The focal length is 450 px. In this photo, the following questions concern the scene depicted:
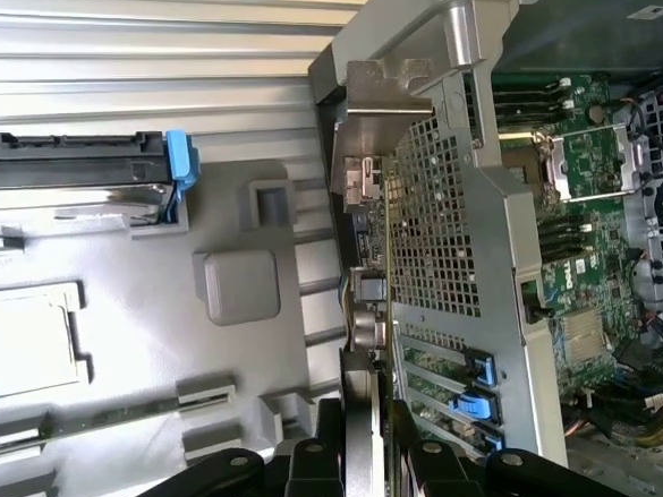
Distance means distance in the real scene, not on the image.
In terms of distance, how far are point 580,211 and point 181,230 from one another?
0.37 meters

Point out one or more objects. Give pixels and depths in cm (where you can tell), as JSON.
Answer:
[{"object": "grey foam tray", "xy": [238, 285], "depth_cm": 17.6}, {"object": "gpu", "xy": [371, 308]}]

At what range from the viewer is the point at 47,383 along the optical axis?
0.26 metres

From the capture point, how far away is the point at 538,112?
1.333ft

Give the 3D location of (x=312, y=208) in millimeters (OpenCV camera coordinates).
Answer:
(-15, -30, 343)

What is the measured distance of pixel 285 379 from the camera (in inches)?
12.91

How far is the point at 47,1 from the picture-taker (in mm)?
279

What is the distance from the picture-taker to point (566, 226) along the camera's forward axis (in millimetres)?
419

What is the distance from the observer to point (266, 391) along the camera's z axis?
322 mm

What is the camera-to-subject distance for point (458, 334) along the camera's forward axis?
0.809 feet

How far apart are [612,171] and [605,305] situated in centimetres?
13.5

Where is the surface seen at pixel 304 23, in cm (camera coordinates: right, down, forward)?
(-2.1, -17.5, 34.2)

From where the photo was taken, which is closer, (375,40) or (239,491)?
(239,491)

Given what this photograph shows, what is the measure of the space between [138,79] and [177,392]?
0.21 m

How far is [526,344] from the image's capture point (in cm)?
20.2

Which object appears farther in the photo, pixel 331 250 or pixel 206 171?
pixel 331 250

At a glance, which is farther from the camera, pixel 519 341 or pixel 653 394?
pixel 653 394

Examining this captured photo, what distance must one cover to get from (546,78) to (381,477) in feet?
1.33
